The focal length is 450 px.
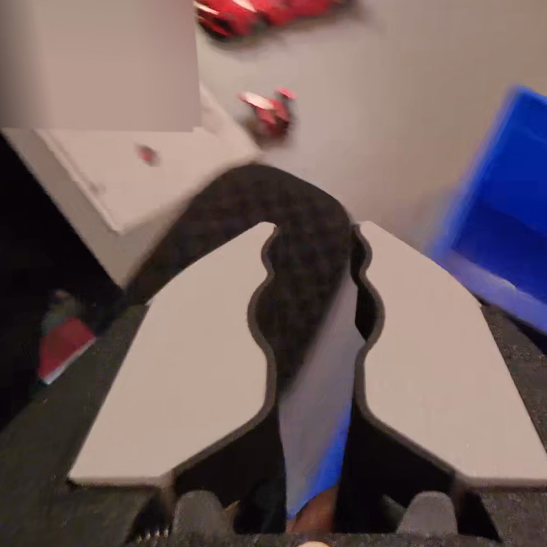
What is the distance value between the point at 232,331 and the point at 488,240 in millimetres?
322

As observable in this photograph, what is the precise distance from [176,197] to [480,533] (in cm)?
31.7

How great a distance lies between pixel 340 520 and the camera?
0.805 feet

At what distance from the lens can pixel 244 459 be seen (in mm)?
73

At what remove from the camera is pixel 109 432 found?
73 millimetres

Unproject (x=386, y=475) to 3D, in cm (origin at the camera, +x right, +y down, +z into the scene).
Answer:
(1.9, 3.2, 7.2)

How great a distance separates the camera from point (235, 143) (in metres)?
0.368

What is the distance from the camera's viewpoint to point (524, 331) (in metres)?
0.257

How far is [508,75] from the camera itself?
1.381 ft

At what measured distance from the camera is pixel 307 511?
0.252 m

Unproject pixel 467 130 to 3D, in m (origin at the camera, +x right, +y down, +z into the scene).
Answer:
(0.178, -0.131, 0.392)

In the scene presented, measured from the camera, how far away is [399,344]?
0.274 feet

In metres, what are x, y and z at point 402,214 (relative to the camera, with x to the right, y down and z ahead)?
(0.106, -0.048, 0.356)

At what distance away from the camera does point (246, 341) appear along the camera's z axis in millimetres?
86
